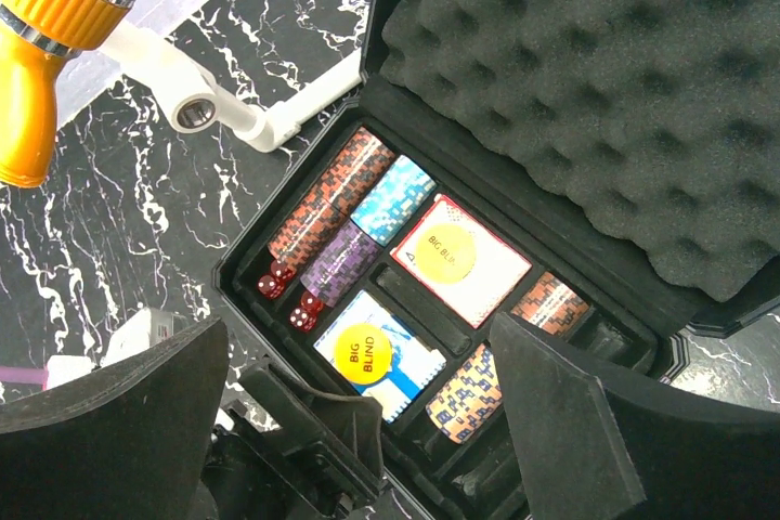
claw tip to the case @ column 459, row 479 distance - 28 cm
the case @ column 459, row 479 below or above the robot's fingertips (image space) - below
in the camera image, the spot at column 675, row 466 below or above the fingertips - below
